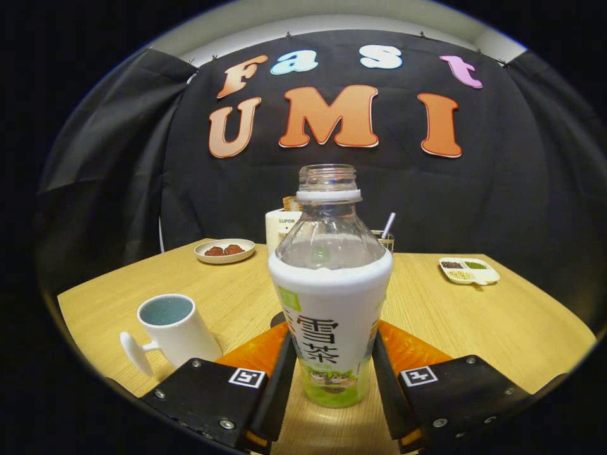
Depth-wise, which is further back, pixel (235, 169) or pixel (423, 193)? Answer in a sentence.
Pixel (235, 169) is the farther one.
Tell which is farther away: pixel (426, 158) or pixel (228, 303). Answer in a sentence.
It would be pixel (426, 158).
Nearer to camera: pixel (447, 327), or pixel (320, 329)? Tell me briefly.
Going with pixel (320, 329).
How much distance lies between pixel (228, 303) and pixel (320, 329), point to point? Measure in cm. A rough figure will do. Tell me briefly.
Best guess: 25 centimetres.
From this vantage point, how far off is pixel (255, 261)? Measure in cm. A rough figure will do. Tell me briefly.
Somewhere near 47 centimetres.
